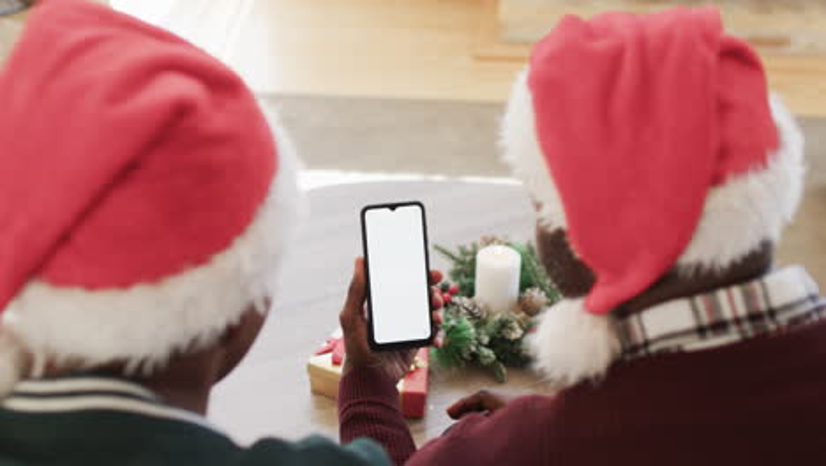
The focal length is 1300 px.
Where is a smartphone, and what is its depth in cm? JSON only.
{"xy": [397, 276], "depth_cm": 149.8}
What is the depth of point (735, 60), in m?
1.226
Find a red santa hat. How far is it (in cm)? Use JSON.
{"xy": [645, 161], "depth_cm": 119.8}
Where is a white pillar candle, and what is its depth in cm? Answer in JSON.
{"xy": [498, 278], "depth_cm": 157.5}
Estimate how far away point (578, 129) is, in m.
1.209
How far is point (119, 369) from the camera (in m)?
1.191
